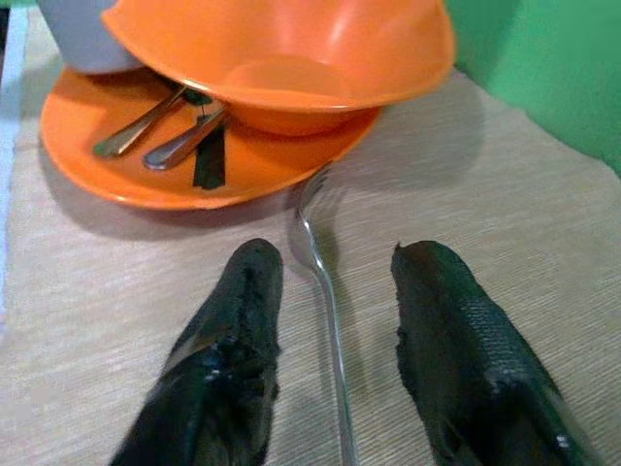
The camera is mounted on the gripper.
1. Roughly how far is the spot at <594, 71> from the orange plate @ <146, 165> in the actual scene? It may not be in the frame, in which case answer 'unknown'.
23.9 cm.
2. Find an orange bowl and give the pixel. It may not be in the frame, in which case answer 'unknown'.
<292, 57>
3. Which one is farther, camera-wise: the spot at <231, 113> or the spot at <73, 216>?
The spot at <231, 113>.
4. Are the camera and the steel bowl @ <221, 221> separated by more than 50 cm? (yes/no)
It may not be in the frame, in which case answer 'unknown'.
unknown
